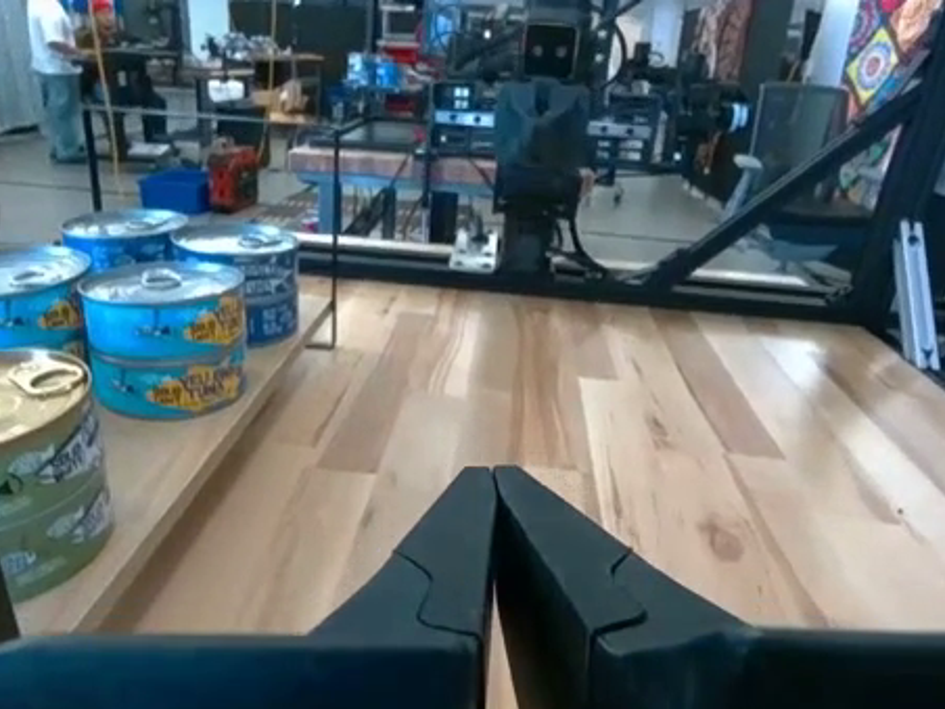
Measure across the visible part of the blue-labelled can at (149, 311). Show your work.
Actual size ≈ 7.8 cm
Opposite edges: (84, 311), (243, 311)
Size in the image = 243 - 84 = 159 px
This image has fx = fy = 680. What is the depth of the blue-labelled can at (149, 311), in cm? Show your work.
Distance = focal length * actual size / size in the image = 680 * 7.8 / 159 = 33.4 cm
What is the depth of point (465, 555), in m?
0.073
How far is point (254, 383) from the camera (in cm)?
41.1
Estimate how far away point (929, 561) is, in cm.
36.2
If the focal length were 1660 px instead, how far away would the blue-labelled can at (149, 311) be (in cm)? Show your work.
Distance = focal length * actual size / size in the image = 1660 * 7.8 / 159 = 81.4 cm
